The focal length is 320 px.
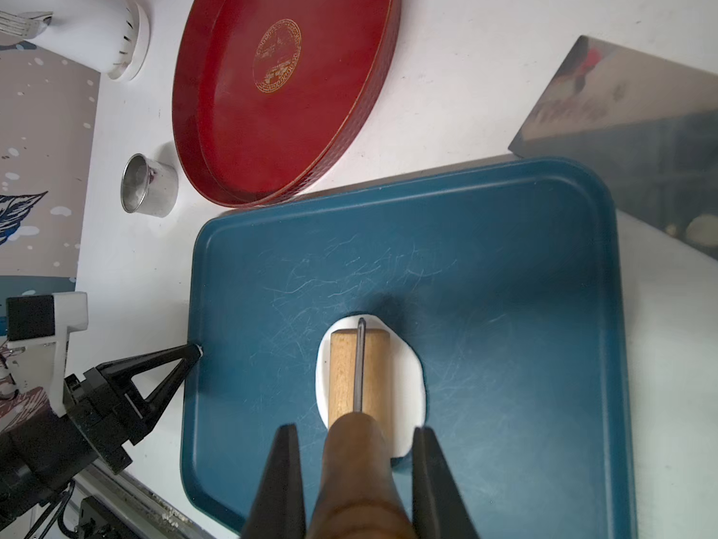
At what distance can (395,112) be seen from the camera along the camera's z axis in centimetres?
24.9

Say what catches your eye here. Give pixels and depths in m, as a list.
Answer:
- steel scraper blade (692, 176): 0.147 m

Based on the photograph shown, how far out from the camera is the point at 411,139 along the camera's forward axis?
23.9cm

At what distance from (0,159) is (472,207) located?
77.1 centimetres

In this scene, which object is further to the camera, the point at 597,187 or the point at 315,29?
the point at 315,29

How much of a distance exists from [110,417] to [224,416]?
3.50 inches

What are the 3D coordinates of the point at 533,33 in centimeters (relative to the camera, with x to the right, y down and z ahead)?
(11.2, -14.0, 19.4)

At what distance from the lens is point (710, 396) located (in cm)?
14.0

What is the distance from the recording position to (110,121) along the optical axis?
0.569m

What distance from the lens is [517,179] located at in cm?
19.0

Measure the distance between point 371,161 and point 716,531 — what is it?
27.3 centimetres

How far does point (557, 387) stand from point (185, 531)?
1.354 feet

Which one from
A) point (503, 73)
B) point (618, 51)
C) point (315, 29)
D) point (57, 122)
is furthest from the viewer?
point (57, 122)

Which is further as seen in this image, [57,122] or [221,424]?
[57,122]

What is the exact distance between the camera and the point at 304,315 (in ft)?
0.920

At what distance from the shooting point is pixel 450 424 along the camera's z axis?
0.672 feet

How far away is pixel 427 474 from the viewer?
7.0cm

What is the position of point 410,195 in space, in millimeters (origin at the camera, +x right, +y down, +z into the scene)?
(38, -51, 231)
